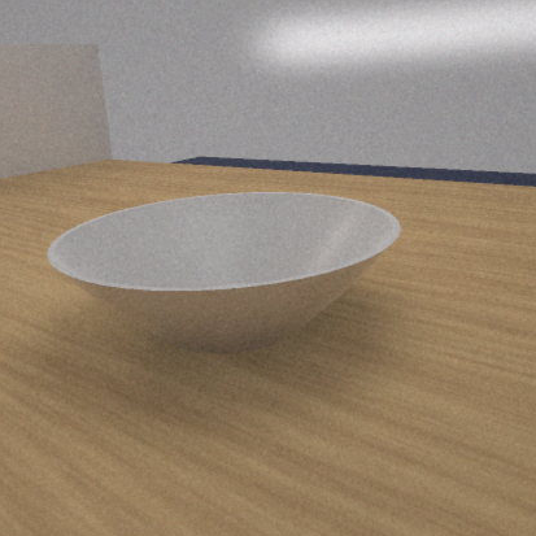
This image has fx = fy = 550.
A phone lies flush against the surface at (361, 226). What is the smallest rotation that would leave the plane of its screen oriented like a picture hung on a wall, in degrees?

41

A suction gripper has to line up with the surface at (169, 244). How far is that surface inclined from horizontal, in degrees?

46

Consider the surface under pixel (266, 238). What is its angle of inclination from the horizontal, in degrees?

46

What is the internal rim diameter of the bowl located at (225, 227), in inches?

7.8

